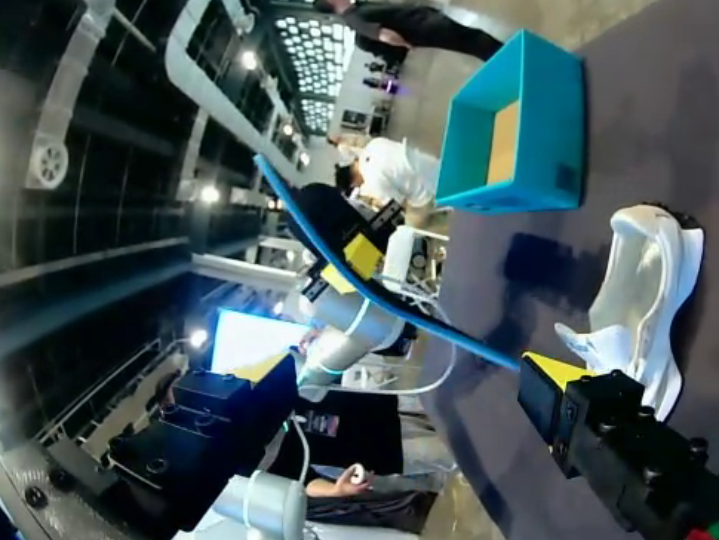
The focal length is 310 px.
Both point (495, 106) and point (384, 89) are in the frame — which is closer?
point (495, 106)

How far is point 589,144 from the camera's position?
37.9 centimetres

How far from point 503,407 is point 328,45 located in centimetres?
787.6

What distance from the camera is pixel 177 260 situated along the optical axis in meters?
5.883

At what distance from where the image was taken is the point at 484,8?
2629mm

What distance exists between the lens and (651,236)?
0.629 ft

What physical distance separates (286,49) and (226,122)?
242.5 centimetres

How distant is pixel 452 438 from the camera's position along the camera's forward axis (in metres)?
0.729

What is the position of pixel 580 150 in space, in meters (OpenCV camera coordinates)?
(0.357, -0.194, 0.390)

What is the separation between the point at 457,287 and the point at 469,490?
1.846 m

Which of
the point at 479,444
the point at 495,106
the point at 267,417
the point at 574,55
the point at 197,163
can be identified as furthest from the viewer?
the point at 197,163

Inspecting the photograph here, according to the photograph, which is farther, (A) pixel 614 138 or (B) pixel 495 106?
(B) pixel 495 106

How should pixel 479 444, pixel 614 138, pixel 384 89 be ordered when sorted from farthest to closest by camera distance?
1. pixel 384 89
2. pixel 479 444
3. pixel 614 138

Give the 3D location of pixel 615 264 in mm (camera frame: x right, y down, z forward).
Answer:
(269, 0, 249)

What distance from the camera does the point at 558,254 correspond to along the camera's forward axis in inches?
17.81

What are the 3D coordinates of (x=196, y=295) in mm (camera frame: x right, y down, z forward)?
(-3810, 655, 6549)

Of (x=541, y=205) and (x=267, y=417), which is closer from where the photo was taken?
(x=267, y=417)

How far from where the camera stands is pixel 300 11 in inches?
204.65

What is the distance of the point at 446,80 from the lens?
11.828 feet

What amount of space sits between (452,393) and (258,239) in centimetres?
731.8

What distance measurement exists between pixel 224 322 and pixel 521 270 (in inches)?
74.73

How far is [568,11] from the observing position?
1.185m

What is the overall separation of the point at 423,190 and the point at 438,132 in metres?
2.008
